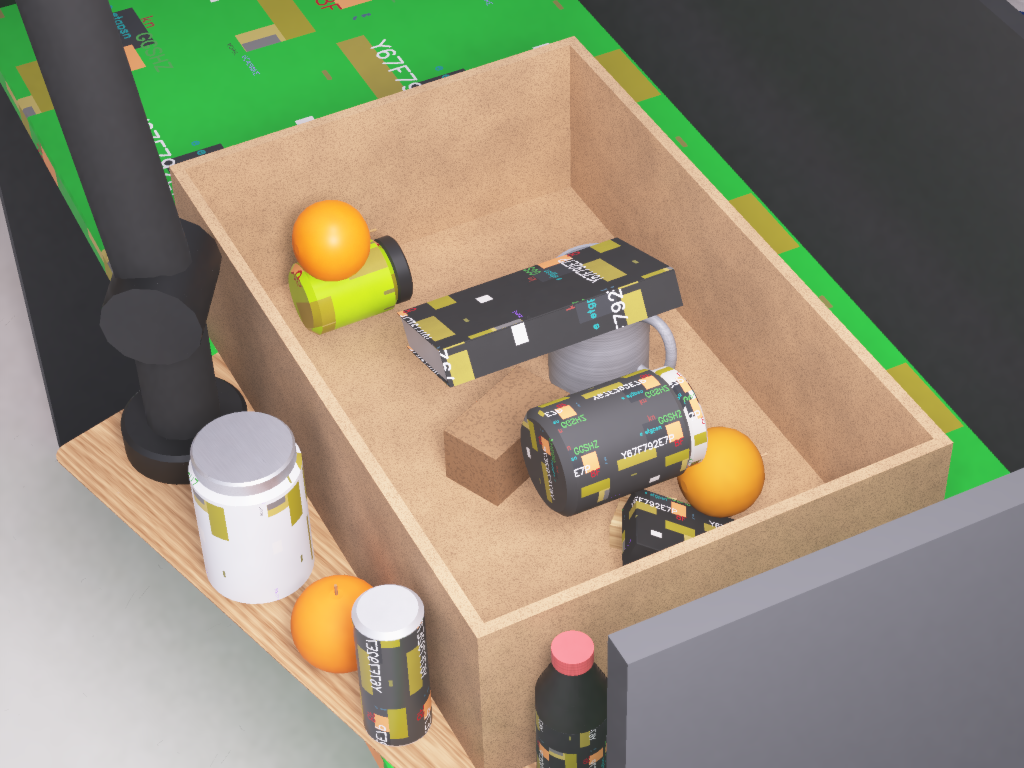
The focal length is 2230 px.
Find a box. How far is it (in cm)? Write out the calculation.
Position in the image: (495, 436)
Opposite edges: (467, 488), (530, 372)
Size in pixels = sqrt((530 - 467)^2 + (488 - 372)^2) = 132 px
Physical size: about 11.3 cm
Distance = focal length * physical size / size in pixels = 2230 * 11.3 / 132 = 190.9 cm
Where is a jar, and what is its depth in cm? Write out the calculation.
Position in the image: (251, 507)
Opposite edges: (237, 412), (264, 602)
Size in pixels = sqrt((264 - 237)^2 + (602 - 412)^2) = 192 px
Physical size: about 15.8 cm
Distance = focal length * physical size / size in pixels = 2230 * 15.8 / 192 = 183.5 cm
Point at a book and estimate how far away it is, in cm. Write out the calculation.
Position in the image: (539, 310)
Opposite edges: (413, 353), (668, 266)
Size in pixels = sqrt((668 - 413)^2 + (353 - 266)^2) = 269 px
Physical size: about 22.1 cm
Distance = focal length * physical size / size in pixels = 2230 * 22.1 / 269 = 183.2 cm
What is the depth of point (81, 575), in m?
2.73
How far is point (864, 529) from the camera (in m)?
1.70
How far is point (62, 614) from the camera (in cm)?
268.5
